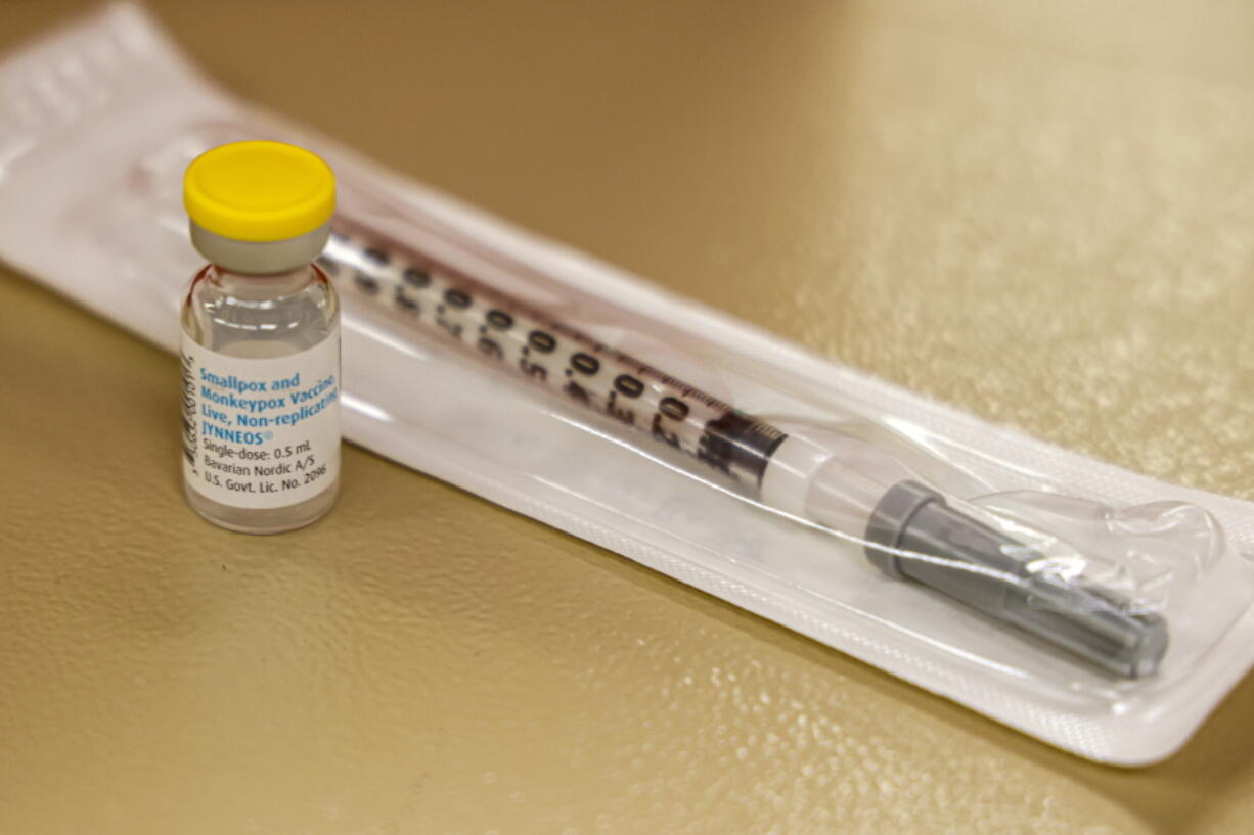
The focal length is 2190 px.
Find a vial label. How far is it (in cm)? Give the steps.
Location: (261, 424)
Opposite edges: (183, 470), (339, 377)
Span in the image = √((339 − 183)² + (470 − 377)²) = 182 px
Physical span ≈ 1.8 cm
Depth = focal length × physical span ÷ span in the image = 2190 × 1.8 ÷ 182 = 21.7 cm
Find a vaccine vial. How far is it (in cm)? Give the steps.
Location: (260, 341)
Opposite edges: (260, 142), (264, 532)
Span in the image = √((264 − 260)² + (532 − 142)²) = 390 px
Physical span ≈ 3.9 cm
Depth = focal length × physical span ÷ span in the image = 2190 × 3.9 ÷ 390 = 21.9 cm
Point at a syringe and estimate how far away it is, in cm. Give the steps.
Location: (758, 457)
Opposite edges: (331, 243), (1165, 651)
Span in the image = √((1165 − 331)² + (651 − 243)²) = 928 px
Physical span ≈ 9.8 cm
Depth = focal length × physical span ÷ span in the image = 2190 × 9.8 ÷ 928 = 23.1 cm
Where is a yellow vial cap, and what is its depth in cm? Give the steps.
Location: (259, 191)
Opposite edges: (183, 189), (333, 192)
Span in the image = √((333 − 183)² + (192 − 189)²) = 150 px
Physical span ≈ 1.5 cm
Depth = focal length × physical span ÷ span in the image = 2190 × 1.5 ÷ 150 = 21.9 cm
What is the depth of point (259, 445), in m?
0.221
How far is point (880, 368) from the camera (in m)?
0.264
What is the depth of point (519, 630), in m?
0.224
